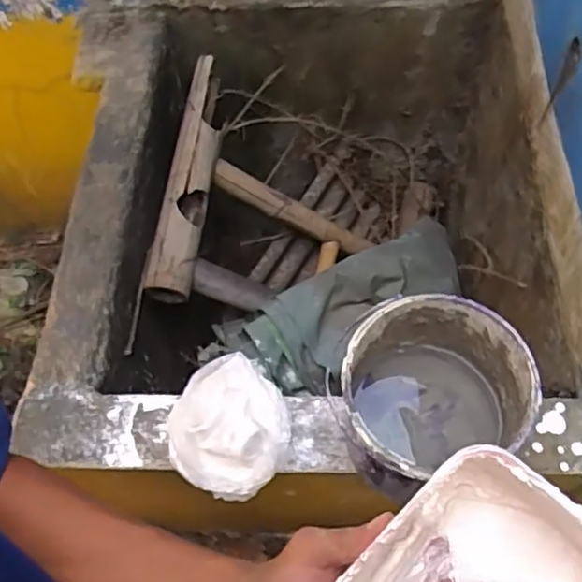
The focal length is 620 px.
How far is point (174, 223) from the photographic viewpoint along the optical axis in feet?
3.264

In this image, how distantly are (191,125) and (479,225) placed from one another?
26.55 inches

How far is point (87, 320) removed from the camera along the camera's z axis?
0.820m

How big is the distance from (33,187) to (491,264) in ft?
3.176

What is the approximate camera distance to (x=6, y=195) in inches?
53.47

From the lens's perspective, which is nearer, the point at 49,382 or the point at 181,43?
the point at 49,382

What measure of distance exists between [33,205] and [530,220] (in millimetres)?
1040

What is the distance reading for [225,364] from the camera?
76.9 cm

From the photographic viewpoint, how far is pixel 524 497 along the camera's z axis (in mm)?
356

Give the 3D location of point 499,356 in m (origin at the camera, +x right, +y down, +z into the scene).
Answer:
(0.227, 0.071, 0.677)

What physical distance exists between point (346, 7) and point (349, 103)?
9.25 inches

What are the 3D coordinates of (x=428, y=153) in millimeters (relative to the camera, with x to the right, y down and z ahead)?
(357, -357, 1618)

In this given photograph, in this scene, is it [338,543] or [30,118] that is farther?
[30,118]

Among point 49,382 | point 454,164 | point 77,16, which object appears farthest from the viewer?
point 454,164

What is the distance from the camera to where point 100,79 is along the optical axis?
39.52 inches

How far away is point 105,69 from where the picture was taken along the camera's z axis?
101.2cm

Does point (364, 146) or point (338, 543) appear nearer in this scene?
point (338, 543)

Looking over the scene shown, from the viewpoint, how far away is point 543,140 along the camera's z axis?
1044 mm

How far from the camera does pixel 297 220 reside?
1.276 metres

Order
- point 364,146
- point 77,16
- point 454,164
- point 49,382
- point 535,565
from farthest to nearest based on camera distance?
point 454,164 > point 364,146 > point 77,16 > point 49,382 > point 535,565

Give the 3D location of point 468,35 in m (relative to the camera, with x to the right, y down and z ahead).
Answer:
(0.374, -0.540, 1.312)

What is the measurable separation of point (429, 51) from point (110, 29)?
659 millimetres

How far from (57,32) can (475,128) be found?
970mm
